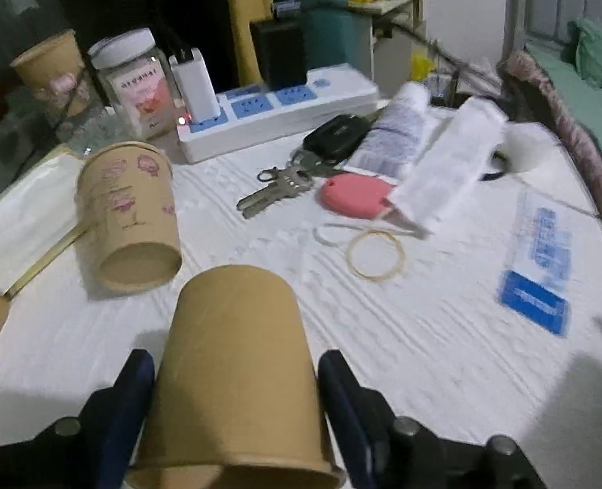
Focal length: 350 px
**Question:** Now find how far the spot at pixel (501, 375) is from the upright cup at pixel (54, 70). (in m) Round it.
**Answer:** 0.43

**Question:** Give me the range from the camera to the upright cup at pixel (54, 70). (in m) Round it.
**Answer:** 0.25

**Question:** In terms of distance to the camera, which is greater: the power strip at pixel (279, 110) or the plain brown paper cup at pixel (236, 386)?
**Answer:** power strip

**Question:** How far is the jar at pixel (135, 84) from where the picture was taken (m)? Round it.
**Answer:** 0.28

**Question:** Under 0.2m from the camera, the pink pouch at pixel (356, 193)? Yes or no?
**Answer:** no

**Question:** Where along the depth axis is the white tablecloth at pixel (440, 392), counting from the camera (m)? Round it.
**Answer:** 0.16

